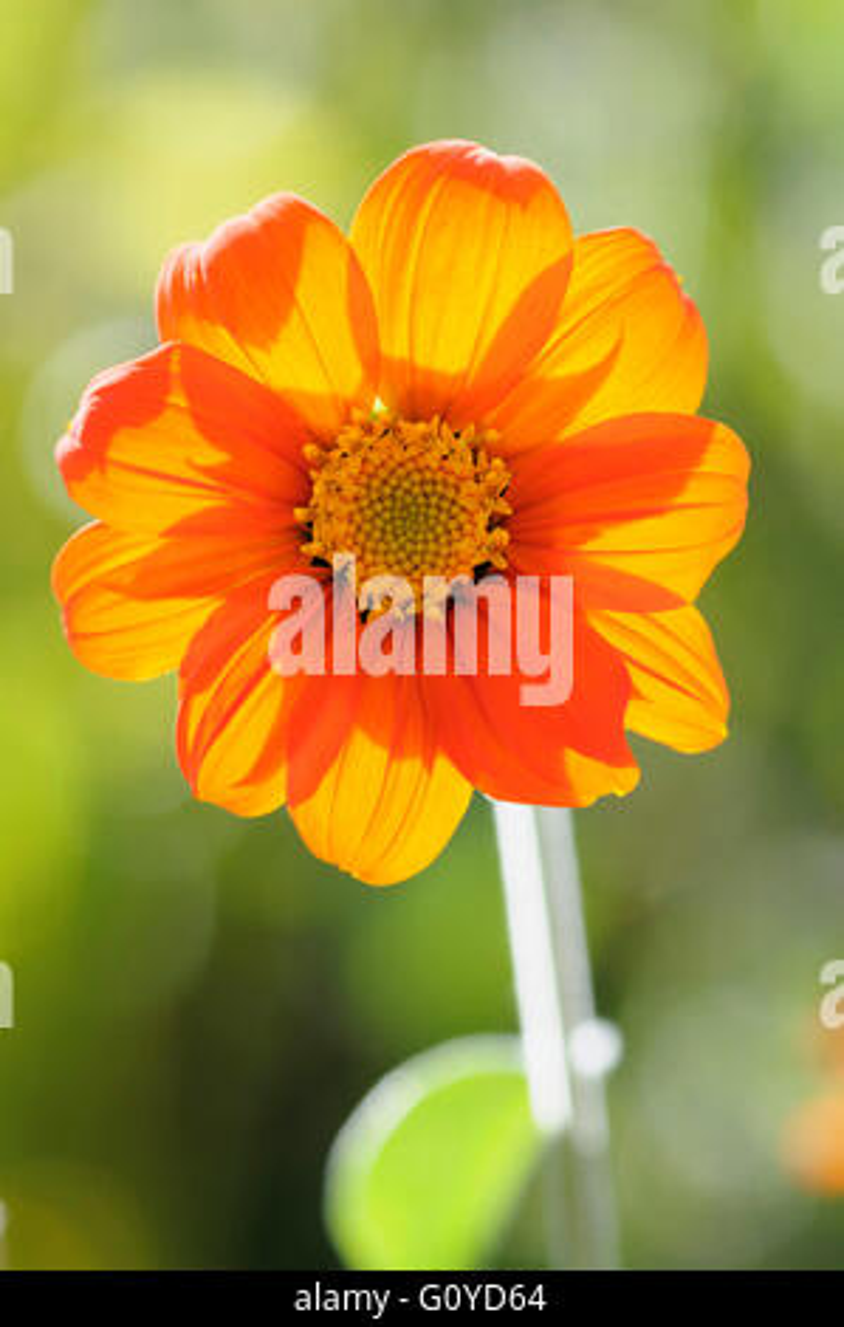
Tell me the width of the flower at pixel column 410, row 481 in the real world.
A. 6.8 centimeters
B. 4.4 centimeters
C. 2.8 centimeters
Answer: A
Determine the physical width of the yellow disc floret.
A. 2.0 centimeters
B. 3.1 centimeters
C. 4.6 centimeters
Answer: A
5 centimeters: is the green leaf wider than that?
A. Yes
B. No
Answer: B
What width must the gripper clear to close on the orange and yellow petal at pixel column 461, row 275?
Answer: 2.0 centimeters
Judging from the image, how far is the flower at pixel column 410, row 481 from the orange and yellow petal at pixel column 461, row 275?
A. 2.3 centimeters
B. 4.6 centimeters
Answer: A
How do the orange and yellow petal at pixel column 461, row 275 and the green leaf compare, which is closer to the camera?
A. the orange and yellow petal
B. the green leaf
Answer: A
